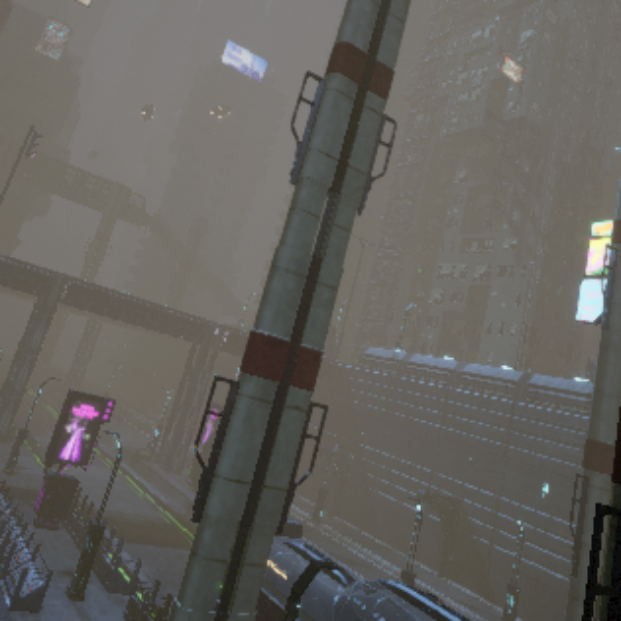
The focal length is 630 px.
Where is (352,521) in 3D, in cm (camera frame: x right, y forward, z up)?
(335, 5465, -1620)

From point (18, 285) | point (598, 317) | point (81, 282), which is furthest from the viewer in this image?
point (81, 282)

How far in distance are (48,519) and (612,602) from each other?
28.6 meters

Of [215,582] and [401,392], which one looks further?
[401,392]

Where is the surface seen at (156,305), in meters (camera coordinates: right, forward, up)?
(-12.87, 53.13, 0.76)

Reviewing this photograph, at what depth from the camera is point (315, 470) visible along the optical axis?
196 feet

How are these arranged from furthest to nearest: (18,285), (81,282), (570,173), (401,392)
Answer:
(570,173) > (401,392) > (81,282) > (18,285)

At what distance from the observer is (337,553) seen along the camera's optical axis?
43.6 meters

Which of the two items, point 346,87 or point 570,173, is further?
point 570,173

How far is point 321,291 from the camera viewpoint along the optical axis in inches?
706

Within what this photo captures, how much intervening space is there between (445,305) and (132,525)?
141ft

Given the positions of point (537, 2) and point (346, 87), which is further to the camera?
point (537, 2)

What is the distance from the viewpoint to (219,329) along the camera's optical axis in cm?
5470

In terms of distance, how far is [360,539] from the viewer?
49.9m

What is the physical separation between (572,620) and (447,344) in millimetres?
48312

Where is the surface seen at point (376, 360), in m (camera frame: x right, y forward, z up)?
(5.81, 57.62, -3.93)

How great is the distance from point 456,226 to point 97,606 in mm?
58487

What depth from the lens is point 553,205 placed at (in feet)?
215

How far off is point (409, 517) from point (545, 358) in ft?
86.7

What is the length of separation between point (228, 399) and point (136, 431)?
57.1 meters

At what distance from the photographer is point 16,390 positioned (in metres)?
48.5

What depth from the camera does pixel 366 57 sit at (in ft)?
60.1

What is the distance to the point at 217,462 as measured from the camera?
16.8 m
